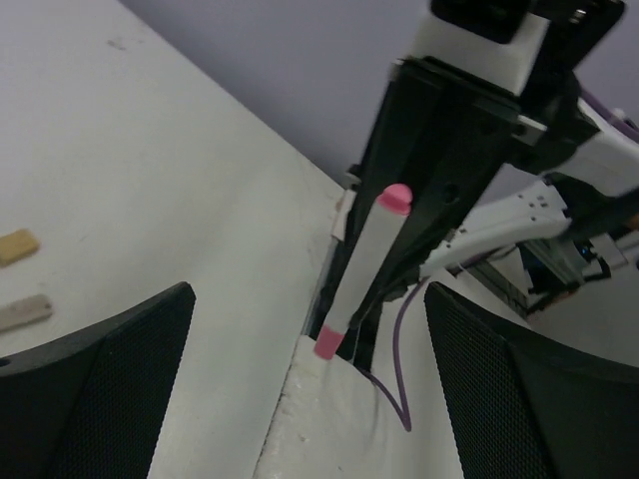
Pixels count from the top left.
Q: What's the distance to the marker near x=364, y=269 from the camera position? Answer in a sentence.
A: The z-distance from the camera to the marker near x=364, y=269 is 7.1 inches.
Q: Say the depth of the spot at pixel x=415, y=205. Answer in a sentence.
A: The spot at pixel x=415, y=205 sits 7.6 inches from the camera.
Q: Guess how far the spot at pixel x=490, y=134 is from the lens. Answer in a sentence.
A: The camera's distance to the spot at pixel x=490, y=134 comes out to 6.9 inches.
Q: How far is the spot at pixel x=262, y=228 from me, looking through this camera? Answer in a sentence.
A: The camera's distance to the spot at pixel x=262, y=228 comes out to 22.5 inches.
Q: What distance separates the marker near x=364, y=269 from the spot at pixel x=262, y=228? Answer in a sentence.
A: The distance from the marker near x=364, y=269 to the spot at pixel x=262, y=228 is 16.1 inches.
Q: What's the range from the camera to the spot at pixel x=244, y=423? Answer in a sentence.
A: The z-distance from the camera to the spot at pixel x=244, y=423 is 16.1 inches.
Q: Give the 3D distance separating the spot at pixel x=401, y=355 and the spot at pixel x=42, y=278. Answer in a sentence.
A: The distance separating the spot at pixel x=401, y=355 and the spot at pixel x=42, y=278 is roughly 19.0 inches.
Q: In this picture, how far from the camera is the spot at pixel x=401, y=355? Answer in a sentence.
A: From where the picture was taken, the spot at pixel x=401, y=355 is about 24.1 inches away.
